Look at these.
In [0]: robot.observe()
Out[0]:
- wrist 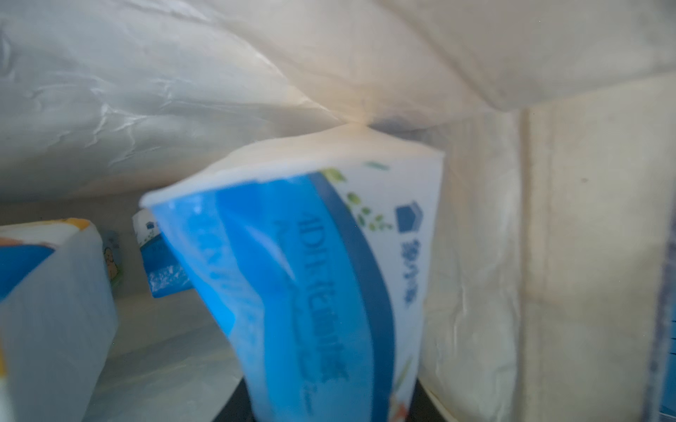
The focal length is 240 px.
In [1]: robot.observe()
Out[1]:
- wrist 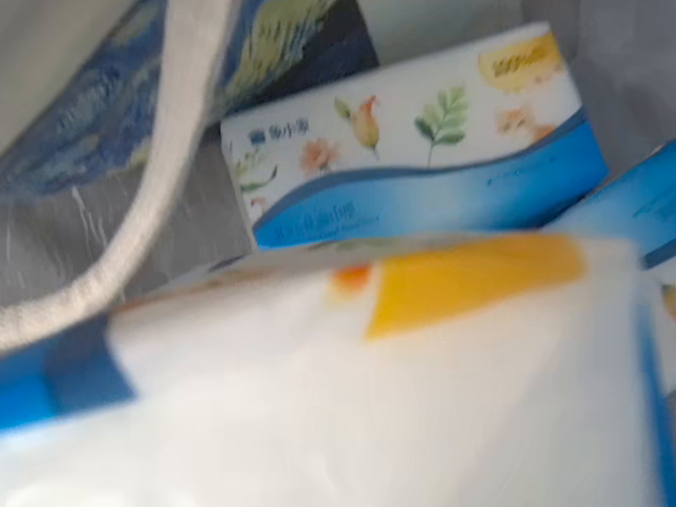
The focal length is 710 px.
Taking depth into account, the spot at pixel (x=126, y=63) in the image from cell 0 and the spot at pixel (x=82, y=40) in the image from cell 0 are 1.0cm apart.
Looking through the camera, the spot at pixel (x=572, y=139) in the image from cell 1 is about 26.4cm away.
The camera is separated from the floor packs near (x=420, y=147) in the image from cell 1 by 26.4cm.
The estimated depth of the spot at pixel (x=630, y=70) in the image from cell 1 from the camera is 37.7cm.
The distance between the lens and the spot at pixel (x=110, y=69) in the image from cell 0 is 7.8cm.
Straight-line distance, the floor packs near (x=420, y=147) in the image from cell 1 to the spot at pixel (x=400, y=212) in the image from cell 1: 2.6cm.
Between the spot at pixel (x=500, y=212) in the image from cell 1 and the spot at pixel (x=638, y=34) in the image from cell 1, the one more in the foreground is the spot at pixel (x=500, y=212) in the image from cell 1.
